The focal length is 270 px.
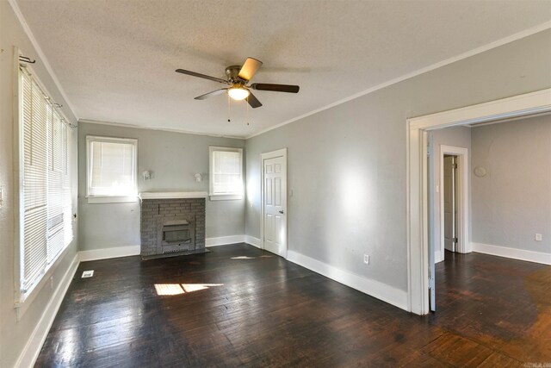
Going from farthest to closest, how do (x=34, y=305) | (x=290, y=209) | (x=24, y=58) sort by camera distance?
(x=290, y=209)
(x=34, y=305)
(x=24, y=58)

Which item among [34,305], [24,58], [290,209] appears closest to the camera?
[24,58]

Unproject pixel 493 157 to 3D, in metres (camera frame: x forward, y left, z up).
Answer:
(5.20, -4.24, 0.52)

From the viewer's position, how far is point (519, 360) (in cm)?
215

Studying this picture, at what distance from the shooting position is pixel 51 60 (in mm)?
2602

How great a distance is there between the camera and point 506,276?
4.02 metres

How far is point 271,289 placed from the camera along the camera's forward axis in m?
3.66

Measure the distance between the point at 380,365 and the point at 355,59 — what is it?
8.81 feet

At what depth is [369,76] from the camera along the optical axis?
3.00 metres

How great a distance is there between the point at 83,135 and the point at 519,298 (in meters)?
7.09

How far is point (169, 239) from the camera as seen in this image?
5.48 meters

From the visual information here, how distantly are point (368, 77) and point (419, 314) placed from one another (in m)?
2.65

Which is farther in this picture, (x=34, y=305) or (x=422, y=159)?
(x=422, y=159)

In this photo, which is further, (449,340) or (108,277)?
(108,277)

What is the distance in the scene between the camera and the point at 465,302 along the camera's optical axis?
318cm

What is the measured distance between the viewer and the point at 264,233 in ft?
19.3

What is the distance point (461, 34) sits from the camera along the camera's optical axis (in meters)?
2.17

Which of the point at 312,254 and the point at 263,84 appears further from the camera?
the point at 312,254

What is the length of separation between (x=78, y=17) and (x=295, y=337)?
3.15 metres

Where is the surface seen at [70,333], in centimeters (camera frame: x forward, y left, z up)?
(259, 198, -144)

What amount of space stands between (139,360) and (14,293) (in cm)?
103

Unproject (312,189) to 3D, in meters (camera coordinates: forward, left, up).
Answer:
(4.44, -0.61, -0.09)

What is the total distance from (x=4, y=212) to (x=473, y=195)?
6.87 metres
